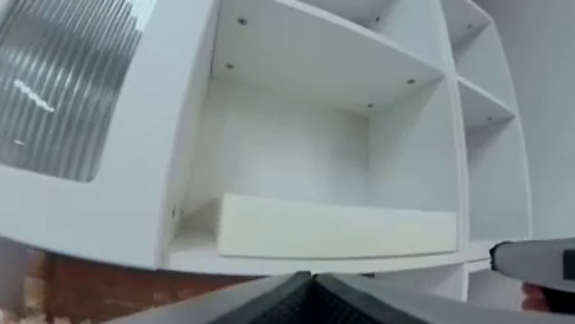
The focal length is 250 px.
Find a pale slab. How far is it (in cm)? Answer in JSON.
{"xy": [333, 226], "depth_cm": 26.1}
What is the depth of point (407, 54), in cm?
38.3
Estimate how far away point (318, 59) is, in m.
0.418
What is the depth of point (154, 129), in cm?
19.3
